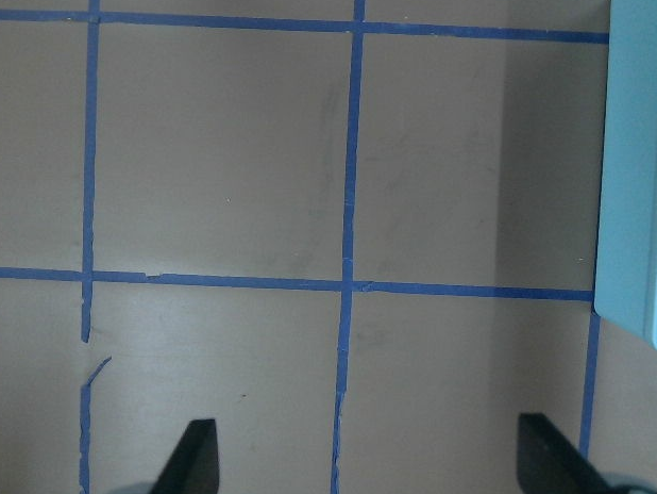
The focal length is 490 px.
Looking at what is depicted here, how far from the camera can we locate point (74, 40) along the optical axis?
0.454m

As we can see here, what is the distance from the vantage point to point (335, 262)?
0.468 meters

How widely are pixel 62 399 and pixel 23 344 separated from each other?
0.065 metres

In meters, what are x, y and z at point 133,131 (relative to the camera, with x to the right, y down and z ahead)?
(-0.181, -0.107, 0.460)

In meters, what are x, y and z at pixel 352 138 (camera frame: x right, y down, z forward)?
(0.022, -0.100, 0.460)

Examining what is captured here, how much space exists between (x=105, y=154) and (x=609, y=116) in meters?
0.466

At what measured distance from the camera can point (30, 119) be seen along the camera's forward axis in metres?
0.459

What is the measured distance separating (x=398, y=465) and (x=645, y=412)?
0.808 ft

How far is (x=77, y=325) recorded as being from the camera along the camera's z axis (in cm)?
47.2

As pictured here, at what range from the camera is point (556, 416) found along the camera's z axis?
0.478 metres

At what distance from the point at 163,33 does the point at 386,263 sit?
0.296m

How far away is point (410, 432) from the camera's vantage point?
47.9 centimetres

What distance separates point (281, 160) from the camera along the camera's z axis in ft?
1.514

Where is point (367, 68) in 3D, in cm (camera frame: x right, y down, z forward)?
(3.6, -16.4, 45.6)

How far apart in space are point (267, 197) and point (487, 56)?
24.1 centimetres

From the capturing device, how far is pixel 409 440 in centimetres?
47.9

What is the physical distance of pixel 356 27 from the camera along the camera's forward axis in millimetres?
454

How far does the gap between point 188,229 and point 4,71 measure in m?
0.223
